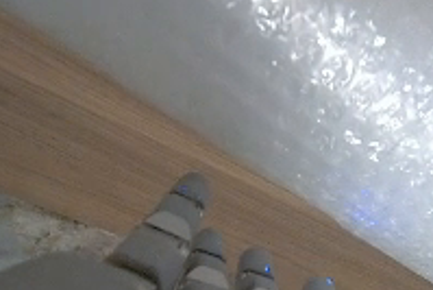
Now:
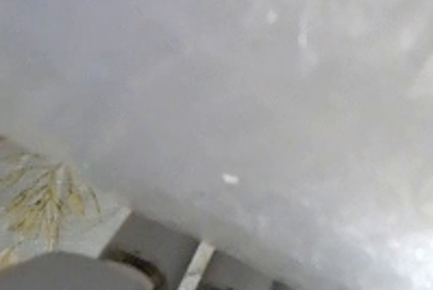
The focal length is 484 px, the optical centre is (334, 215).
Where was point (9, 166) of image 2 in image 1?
out of view
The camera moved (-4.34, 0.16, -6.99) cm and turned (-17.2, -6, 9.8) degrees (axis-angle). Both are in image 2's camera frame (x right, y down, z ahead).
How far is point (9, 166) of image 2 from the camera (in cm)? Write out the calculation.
Match in image 1: out of view, so can't triangulate
Estimated depth ≈ 46.5 cm
